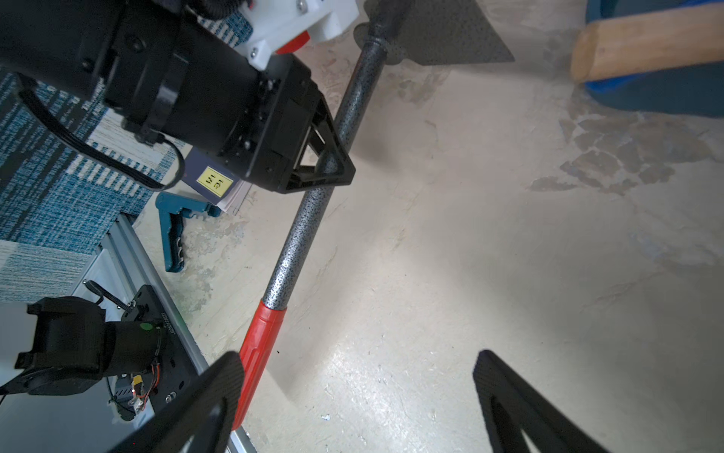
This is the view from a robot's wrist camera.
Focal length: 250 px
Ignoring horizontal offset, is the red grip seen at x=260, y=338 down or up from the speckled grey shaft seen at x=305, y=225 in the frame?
down

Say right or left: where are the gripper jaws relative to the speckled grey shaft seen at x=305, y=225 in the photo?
right

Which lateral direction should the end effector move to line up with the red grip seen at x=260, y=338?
left

